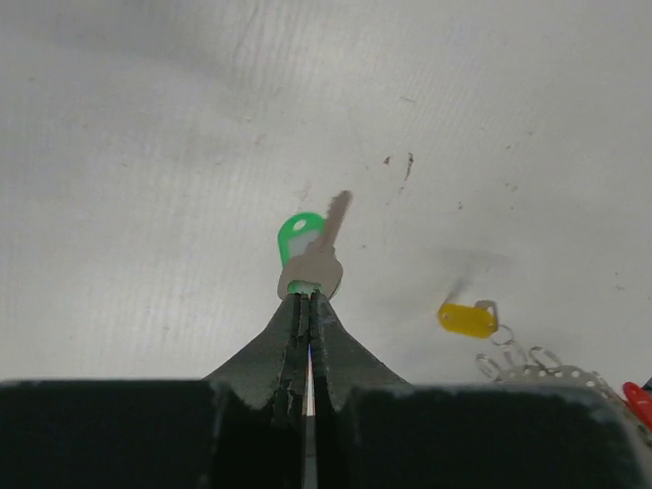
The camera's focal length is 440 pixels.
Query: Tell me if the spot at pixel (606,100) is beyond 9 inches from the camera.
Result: yes
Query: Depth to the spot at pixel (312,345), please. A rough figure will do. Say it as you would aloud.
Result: four inches
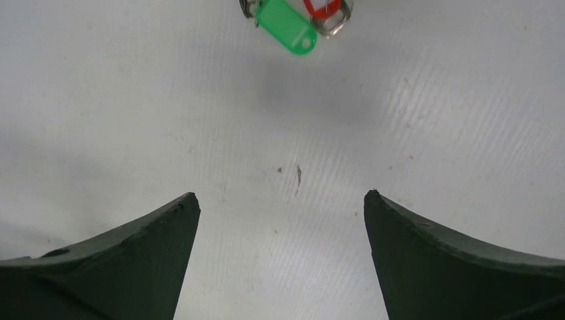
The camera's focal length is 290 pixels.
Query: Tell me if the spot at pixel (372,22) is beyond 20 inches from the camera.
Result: no
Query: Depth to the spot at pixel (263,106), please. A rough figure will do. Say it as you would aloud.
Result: nine inches
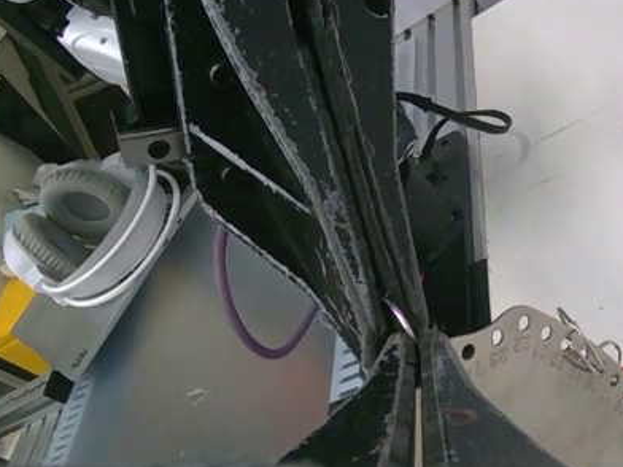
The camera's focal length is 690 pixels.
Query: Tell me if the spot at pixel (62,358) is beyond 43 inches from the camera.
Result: no
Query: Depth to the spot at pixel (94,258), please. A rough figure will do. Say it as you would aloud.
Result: twenty-eight inches
